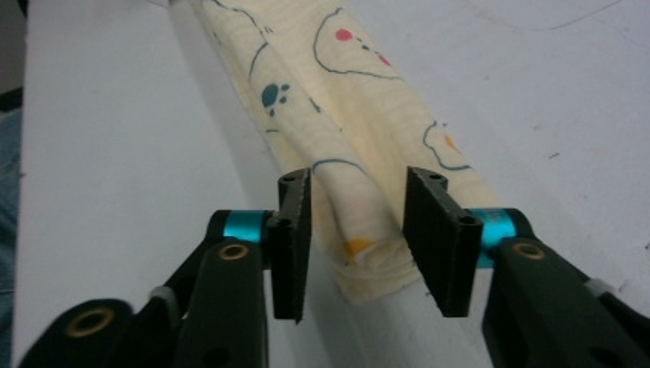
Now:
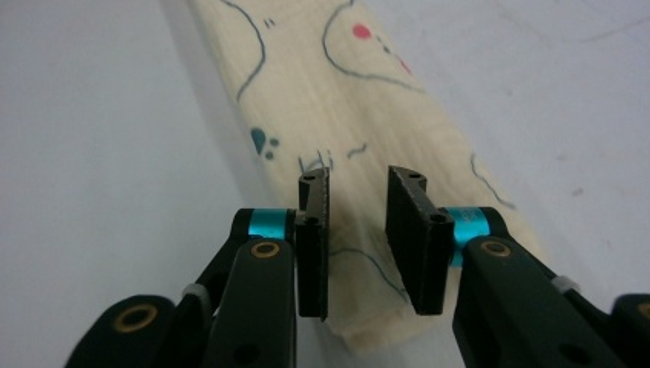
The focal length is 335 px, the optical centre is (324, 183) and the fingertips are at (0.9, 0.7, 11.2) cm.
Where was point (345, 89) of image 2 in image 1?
[328, 84]
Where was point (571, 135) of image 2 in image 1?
[545, 108]
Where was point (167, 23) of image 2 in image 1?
[184, 52]
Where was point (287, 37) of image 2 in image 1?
[284, 45]
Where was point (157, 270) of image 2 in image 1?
[172, 257]
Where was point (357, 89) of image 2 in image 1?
[336, 83]
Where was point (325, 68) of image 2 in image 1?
[314, 68]
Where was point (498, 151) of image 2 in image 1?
[479, 126]
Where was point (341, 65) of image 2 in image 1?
[325, 64]
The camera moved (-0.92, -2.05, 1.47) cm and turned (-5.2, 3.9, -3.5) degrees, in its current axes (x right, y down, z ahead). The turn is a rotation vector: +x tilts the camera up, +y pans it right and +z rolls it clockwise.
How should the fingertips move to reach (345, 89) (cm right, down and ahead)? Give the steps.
Same point in image 1: (328, 84)
Lens distortion: small
With the camera's turn undone = (328, 84) rotated by (5.2, -3.9, 3.5) degrees = (312, 50)
Parallax in y = 50 - 89 = -39 px
Pixels from centre = 50 - 183 = -133 px
Depth = (focal length · move down - pixels from centre · move ahead) / parallax = (335 · (-2.05) - (-133) · 1.47) / (-39) = (-686.75 - (-195.51)) / (-39) = -491.24 / (-39) = 12.6 cm
Right of the camera = (x - centre x) · depth / focal length = (345 - 324) · 12.6 / 335 = 0.8 cm
Down from the camera = (y - centre y) · depth / focal length = (89 - 183) · 12.6 / 335 = -3.5 cm
From the fingertips = (right, down, depth) - fingertips = (0.8, -3.5, 12.6) - (0.9, 0.7, 11.2) = (-0.1, -4.2, 1.4) cm
Between the fingers? no
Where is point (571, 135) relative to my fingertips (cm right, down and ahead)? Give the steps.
Same point in image 1: (545, 108)
Lens distortion: small
With the camera's turn undone = (545, 108) rotated by (5.2, -3.9, 3.5) degrees = (523, 92)
Parallax in x = 523 - 571 = -48 px
Pixels from centre = 523 - 324 = 199 px
Depth = (focal length · move right - pixels from centre · move ahead) / parallax = (335 · (-0.92) - 199 · 1.47) / (-48) = (-308.2 - 292.53) / (-48) = -600.73 / (-48) = 12.5 cm
Right of the camera = (x - centre x) · depth / focal length = (571 - 324) · 12.5 / 335 = 9.2 cm
Down from the camera = (y - centre y) · depth / focal length = (135 - 183) · 12.5 / 335 = -1.8 cm
From the fingertips = (right, down, depth) - fingertips = (9.2, -1.8, 12.5) - (0.9, 0.7, 11.2) = (8.3, -2.5, 1.3) cm
Between the fingers? no
